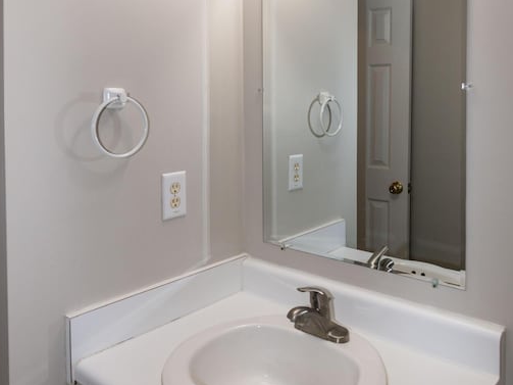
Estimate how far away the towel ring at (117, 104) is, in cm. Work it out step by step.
Edges: (120, 88), (120, 160)
True span ~ 15.8 cm
Apparent span = 160 - 88 = 72 px
Focal length ~ 490 px
Distance from the camera = focal length * true span / apparent span = 490 * 15.8 / 72 = 107.5 cm
